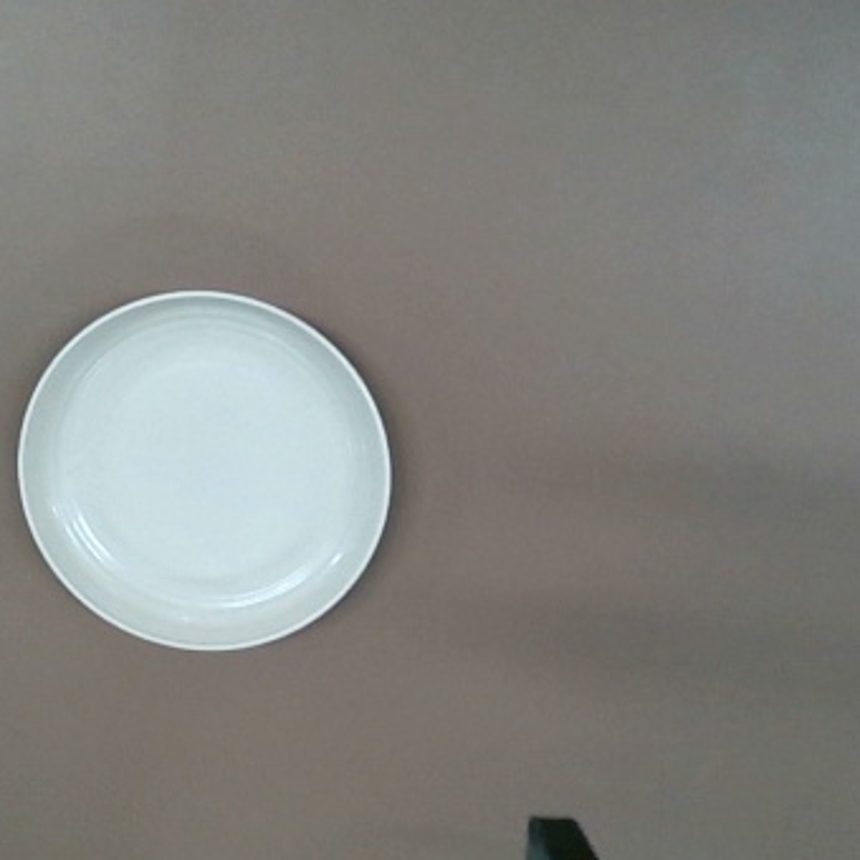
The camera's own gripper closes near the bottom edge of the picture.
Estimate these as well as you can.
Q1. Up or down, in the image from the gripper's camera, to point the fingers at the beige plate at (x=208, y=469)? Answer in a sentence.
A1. It's up.

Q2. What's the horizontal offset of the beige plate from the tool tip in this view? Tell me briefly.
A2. 1.7 inches to the left, roughly.

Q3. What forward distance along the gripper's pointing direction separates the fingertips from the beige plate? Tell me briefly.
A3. 15.0 inches ahead.

